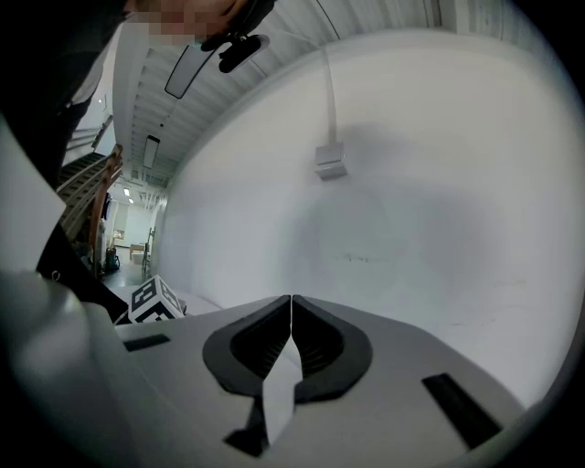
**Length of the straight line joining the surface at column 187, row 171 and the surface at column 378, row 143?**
roughly 200.7 centimetres

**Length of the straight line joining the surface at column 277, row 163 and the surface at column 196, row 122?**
roughly 200.7 centimetres

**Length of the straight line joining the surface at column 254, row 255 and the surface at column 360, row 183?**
roughly 42.3 centimetres

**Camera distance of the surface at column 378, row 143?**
roughly 31.5 centimetres

